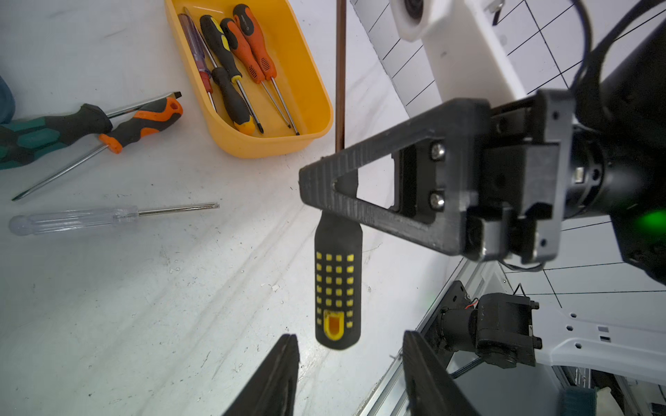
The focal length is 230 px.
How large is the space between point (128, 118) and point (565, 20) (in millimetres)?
665

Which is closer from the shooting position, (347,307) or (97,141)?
(347,307)

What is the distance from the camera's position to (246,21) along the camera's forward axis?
32.2cm

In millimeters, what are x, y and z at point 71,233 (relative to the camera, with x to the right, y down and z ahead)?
(-233, 20, 200)

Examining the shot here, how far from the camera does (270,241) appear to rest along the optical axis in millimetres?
295

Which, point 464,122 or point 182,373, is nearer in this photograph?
point 464,122

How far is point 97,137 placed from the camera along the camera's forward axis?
22.6 cm

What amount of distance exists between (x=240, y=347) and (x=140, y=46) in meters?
0.338

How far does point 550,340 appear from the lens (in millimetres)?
302

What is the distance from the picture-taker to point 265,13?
0.347m

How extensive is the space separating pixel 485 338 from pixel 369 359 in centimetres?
16.7

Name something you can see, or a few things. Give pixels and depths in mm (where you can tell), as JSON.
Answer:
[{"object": "desktop", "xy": [162, 287], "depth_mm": 225}, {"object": "green-black screwdriver", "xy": [53, 133]}, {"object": "storage box", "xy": [252, 144], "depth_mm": 261}]

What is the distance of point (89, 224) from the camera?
0.680ft

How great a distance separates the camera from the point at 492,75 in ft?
0.327

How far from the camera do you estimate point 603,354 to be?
0.876 feet

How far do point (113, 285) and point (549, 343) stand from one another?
48.8cm

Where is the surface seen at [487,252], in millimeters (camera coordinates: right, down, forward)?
(57, 16, 93)

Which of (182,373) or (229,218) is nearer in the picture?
(182,373)
